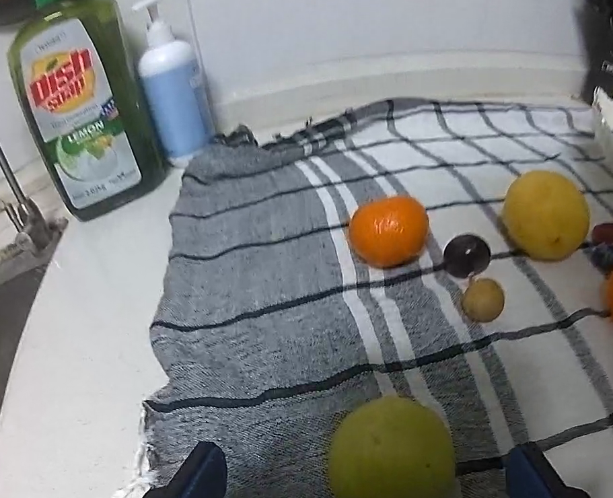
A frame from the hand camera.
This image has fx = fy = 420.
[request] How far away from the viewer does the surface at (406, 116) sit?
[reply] 42.7 cm
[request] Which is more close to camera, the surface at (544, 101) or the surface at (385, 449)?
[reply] the surface at (385, 449)
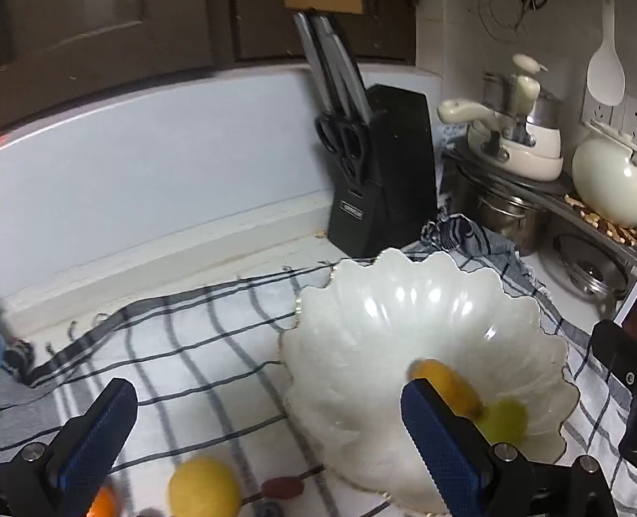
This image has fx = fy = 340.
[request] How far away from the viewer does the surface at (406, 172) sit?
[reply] 42.3 cm
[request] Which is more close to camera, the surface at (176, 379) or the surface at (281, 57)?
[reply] the surface at (176, 379)
